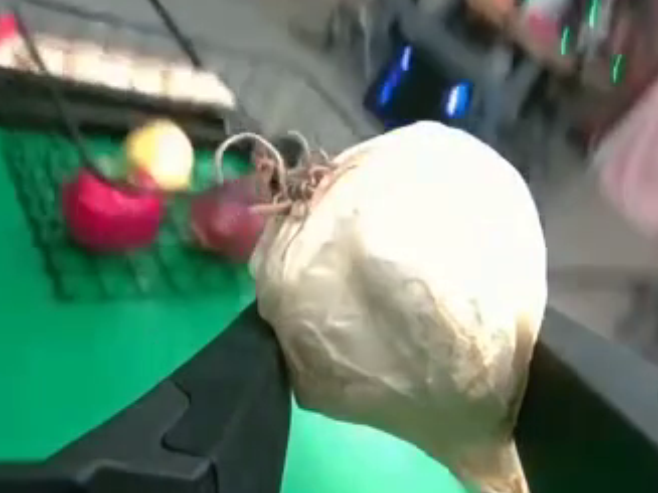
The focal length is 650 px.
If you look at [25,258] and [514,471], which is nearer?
[514,471]

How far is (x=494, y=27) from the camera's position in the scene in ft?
11.320

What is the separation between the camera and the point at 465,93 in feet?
10.744

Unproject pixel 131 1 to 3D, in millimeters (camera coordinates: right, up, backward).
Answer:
(-899, 1122, -2981)

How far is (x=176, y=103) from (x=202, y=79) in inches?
4.97

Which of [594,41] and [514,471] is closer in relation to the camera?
[514,471]

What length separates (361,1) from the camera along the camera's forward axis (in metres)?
4.394

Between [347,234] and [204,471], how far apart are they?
39mm

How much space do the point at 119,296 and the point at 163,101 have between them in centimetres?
29.2

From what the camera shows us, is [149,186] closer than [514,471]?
No

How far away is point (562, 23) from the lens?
361.4 cm

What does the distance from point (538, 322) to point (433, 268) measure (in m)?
0.019

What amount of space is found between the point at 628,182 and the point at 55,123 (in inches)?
142.28

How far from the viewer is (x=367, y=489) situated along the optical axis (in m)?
0.453

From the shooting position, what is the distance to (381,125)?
3534 mm

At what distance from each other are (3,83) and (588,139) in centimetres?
365.4

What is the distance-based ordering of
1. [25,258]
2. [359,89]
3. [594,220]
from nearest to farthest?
1. [25,258]
2. [594,220]
3. [359,89]

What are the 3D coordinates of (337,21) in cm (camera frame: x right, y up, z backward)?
(5.7, 154.9, -445.9)

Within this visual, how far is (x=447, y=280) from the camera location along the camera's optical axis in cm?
8.4

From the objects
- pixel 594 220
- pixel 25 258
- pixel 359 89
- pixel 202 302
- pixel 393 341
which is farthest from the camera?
pixel 359 89

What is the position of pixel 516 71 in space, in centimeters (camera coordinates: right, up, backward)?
(98.7, 92.4, -340.2)

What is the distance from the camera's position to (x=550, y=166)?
3.664 meters

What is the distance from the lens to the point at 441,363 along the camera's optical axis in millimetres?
86
